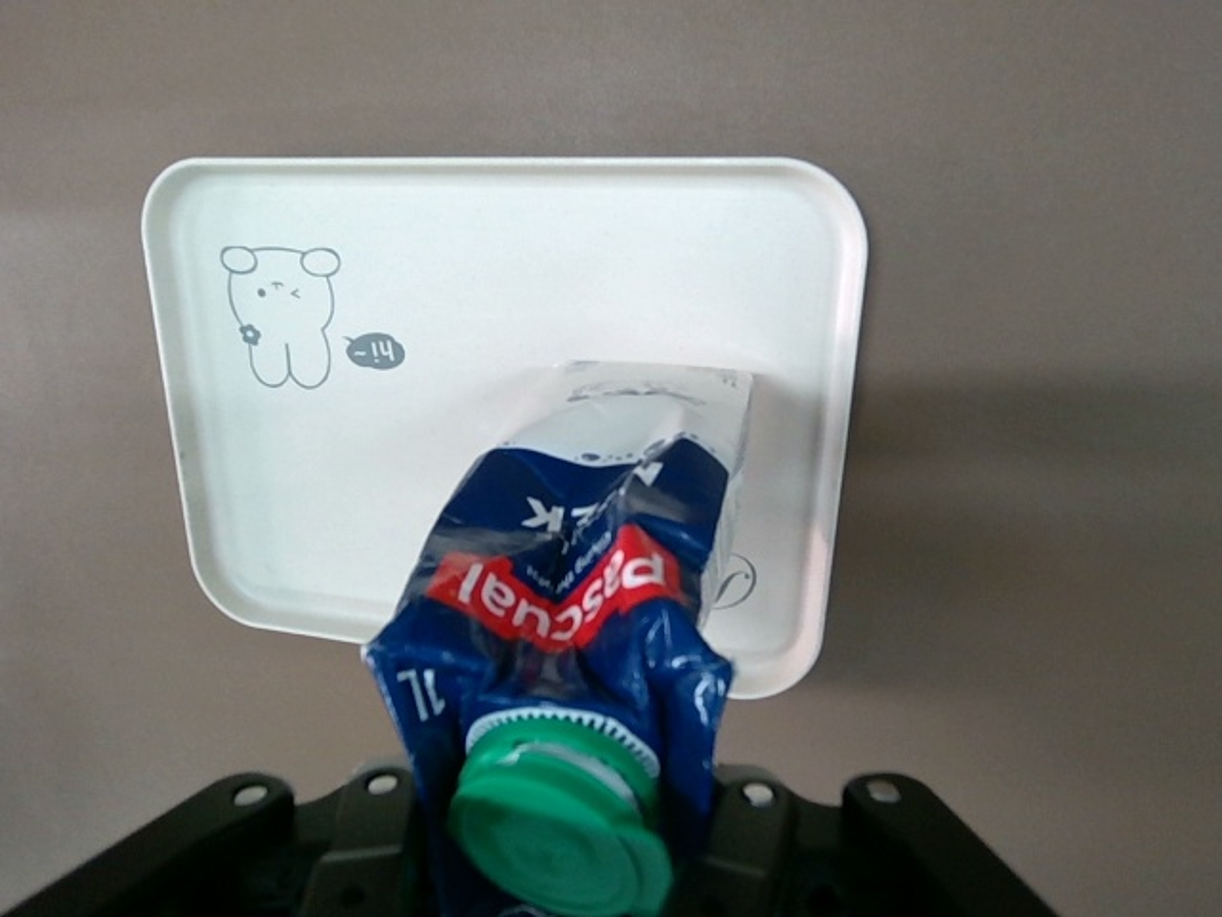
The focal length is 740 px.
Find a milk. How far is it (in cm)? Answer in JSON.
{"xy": [573, 574], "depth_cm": 14.0}
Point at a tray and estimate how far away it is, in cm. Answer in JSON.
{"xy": [573, 266], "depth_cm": 30.0}
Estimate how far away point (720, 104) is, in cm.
27.3
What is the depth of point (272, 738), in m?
0.408
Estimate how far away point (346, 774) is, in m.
0.404
